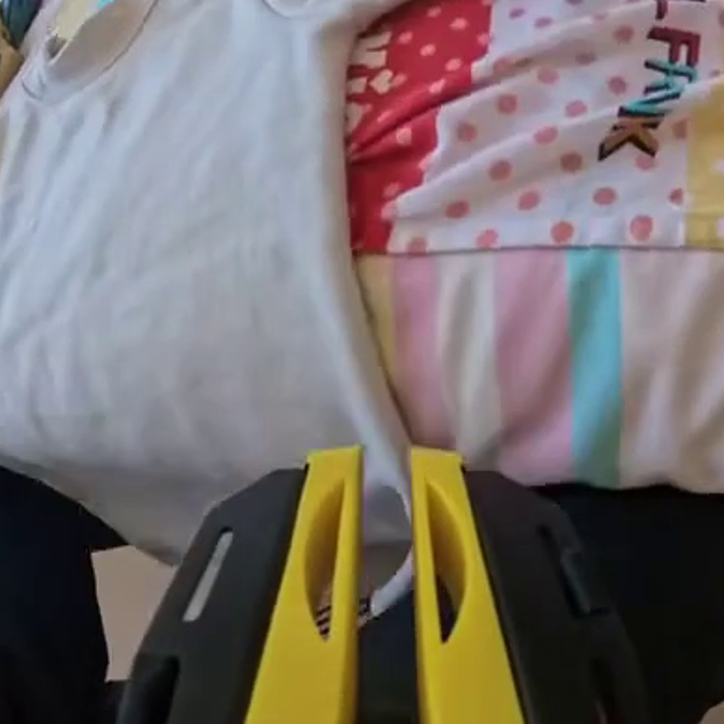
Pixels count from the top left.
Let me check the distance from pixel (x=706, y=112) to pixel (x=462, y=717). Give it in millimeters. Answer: Looks like 208 millimeters.
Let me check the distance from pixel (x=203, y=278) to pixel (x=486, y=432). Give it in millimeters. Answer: Looks like 154 millimeters.
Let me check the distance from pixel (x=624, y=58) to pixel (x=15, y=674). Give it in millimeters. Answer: Looks like 617 millimeters.
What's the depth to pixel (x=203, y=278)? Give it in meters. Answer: Its depth is about 0.254 meters.
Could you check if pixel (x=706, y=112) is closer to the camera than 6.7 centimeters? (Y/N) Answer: N.
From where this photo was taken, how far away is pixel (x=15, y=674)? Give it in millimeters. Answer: Somewhere near 364 millimeters.
